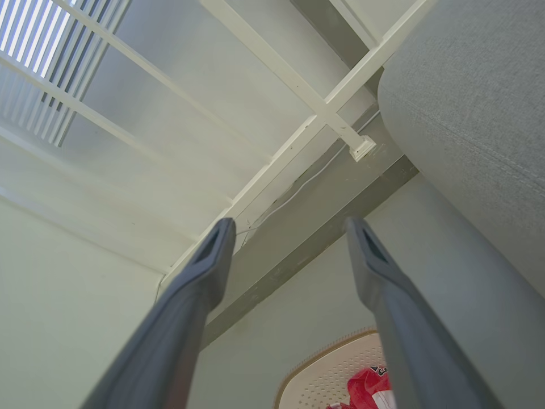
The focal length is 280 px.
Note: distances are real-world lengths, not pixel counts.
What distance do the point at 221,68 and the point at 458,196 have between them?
0.785 m

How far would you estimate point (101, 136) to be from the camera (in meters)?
0.931

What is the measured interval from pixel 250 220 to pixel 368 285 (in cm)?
108.4

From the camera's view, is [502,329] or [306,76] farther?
[306,76]

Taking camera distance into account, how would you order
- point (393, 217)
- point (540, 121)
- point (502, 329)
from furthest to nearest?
point (393, 217) > point (502, 329) > point (540, 121)

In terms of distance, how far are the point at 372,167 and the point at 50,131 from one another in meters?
0.943

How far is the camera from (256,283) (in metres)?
0.890

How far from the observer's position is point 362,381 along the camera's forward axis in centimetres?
45.7

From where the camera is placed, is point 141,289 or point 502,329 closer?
point 502,329

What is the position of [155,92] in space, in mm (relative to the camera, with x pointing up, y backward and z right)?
(357, -891, -375)

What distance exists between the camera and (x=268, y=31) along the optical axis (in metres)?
0.832

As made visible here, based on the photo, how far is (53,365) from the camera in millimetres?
884

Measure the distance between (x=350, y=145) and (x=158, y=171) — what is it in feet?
2.239

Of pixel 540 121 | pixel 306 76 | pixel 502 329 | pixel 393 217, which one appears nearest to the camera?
pixel 540 121

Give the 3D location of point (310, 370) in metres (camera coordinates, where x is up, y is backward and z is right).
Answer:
(-0.286, -0.474, 0.065)

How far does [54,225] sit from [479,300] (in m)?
1.155

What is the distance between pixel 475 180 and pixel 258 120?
0.803 meters

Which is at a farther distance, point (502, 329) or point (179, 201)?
point (179, 201)

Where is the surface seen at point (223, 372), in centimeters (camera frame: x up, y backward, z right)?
(-54.7, -90.1, -15.7)

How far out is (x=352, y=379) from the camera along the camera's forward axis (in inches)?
18.49

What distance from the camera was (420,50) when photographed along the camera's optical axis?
34.2 cm

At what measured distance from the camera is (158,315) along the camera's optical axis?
0.069 meters

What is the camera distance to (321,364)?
1.539 feet
